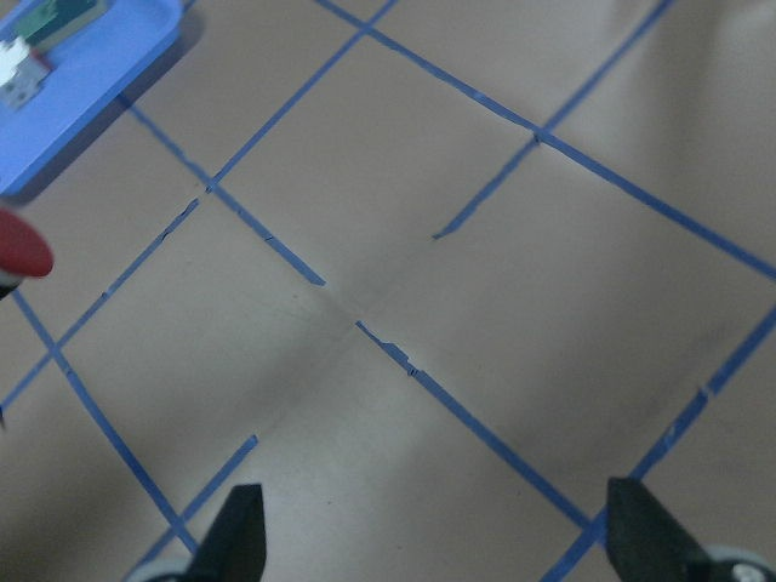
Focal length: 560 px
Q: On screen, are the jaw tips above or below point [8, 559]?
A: In the photo, the jaw tips are above point [8, 559].
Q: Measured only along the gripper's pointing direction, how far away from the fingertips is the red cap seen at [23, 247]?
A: 8.9 cm.
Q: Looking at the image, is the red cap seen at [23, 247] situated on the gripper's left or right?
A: Left, that's it.
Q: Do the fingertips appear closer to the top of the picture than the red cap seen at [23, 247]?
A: No.
